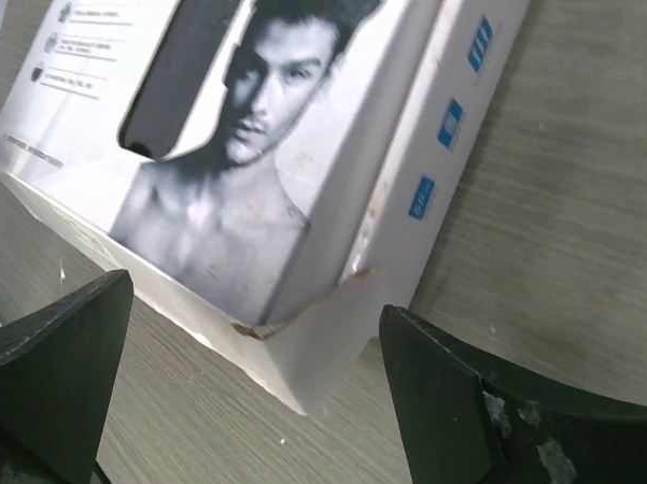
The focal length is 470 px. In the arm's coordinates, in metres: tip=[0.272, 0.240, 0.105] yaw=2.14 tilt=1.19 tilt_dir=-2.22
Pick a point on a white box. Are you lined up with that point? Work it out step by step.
White box: at (300, 180)
Going straight down, the gripper lands at: (248, 312)
Error right in the picture ≈ 0.024 m
Error up in the picture ≈ 0.038 m
Picture right, in the arm's axes = (cos(yaw), sin(yaw)) = (cos(2.14), sin(2.14)) = (-0.539, 0.842)
Picture up, in the arm's axes = (-sin(yaw), cos(yaw)) = (-0.842, -0.539)
Move = error right * picture right + error up * picture up = 0.024 * (-0.539, 0.842) + 0.038 * (-0.842, -0.539) = (-0.045, 0.000) m
Target = tip + move = (0.272, 0.240) + (-0.045, 0.000) = (0.227, 0.240) m
Distance to move = sqrt((-0.045)^2 + 0.000^2) = 0.045 m
Lined up (within 0.02 m)? 0.045 >= 0.02, so no
